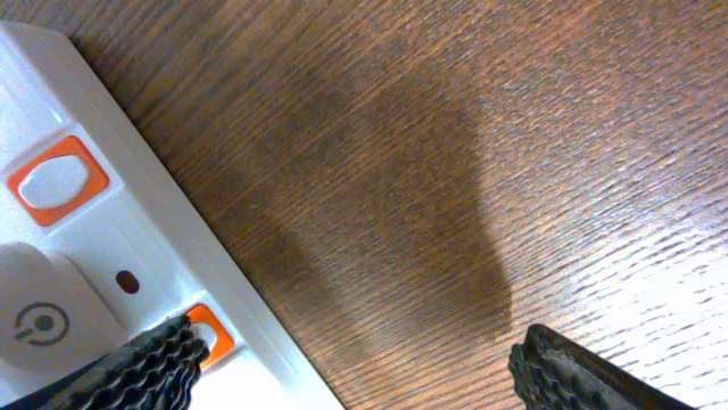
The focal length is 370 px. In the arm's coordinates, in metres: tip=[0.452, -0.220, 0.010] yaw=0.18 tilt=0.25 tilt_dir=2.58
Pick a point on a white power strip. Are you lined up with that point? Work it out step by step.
White power strip: pixel (99, 208)
Going straight down, the gripper lands at: (371, 304)
Error right in the image: about -0.068 m
Error up in the image: about 0.033 m
Image right, in the arm's axes = (cos(yaw), sin(yaw)) = (cos(0.18), sin(0.18)) = (0.984, 0.179)
Image up, in the arm's axes = (-sin(yaw), cos(yaw)) = (-0.179, 0.984)
Move = error right * image right + error up * image up = -0.068 * (0.984, 0.179) + 0.033 * (-0.179, 0.984) = (-0.073, 0.020) m
Target = tip + move = (0.452, -0.220) + (-0.073, 0.020) = (0.379, -0.200) m
Length of the move = sqrt((-0.073)^2 + 0.020^2) = 0.076 m
Lined up (within 0.02 m)? 0.076 >= 0.02, so no
